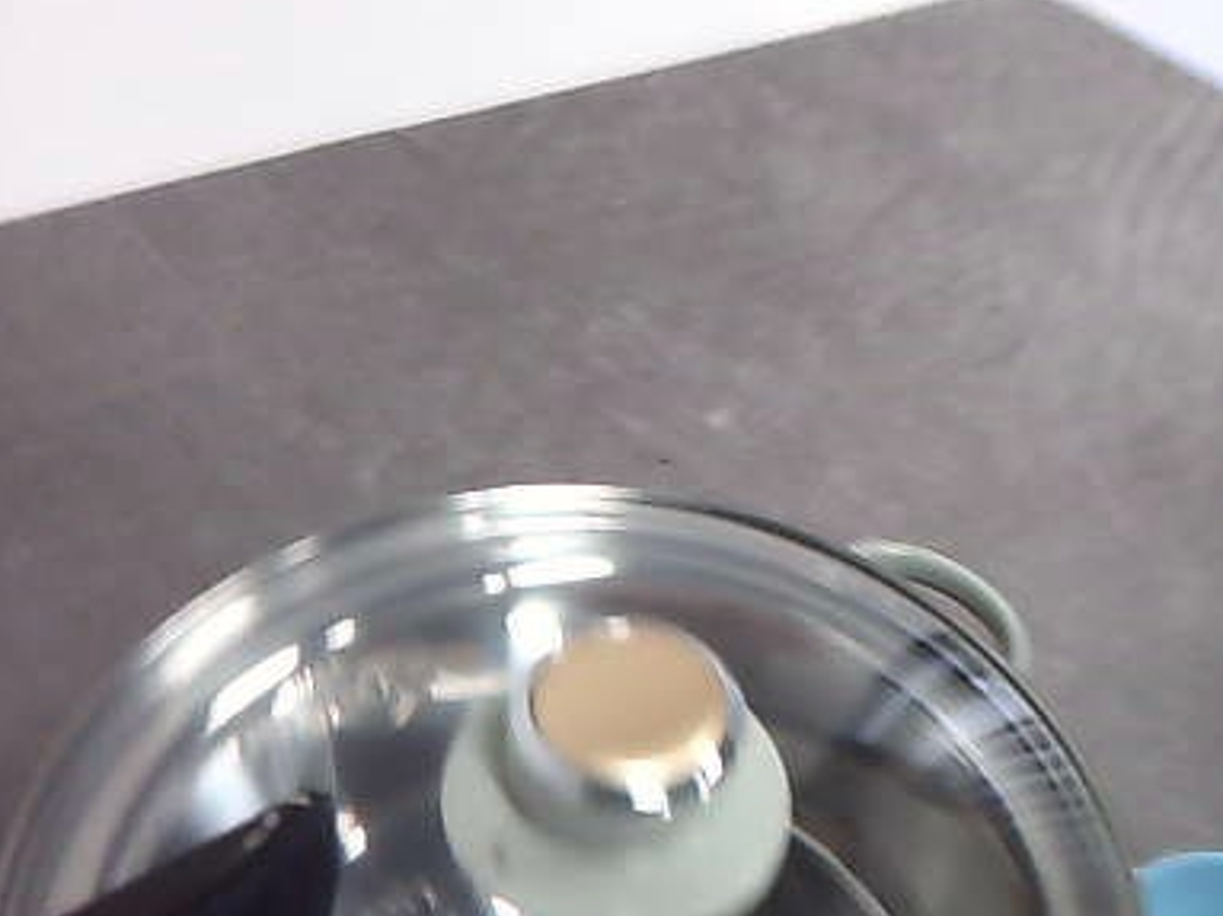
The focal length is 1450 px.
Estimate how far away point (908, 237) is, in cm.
79.4
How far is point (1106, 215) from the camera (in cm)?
84.9
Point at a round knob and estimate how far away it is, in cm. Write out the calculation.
Location: (624, 726)
Opposite edges: (512, 766), (735, 686)
Apparent size = √((735 - 512)² + (766 - 686)²) = 237 px
Real size ≈ 4.6 cm
Depth = focal length × real size / apparent size = 1450 × 4.6 / 237 = 28.1 cm
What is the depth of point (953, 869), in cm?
39.3
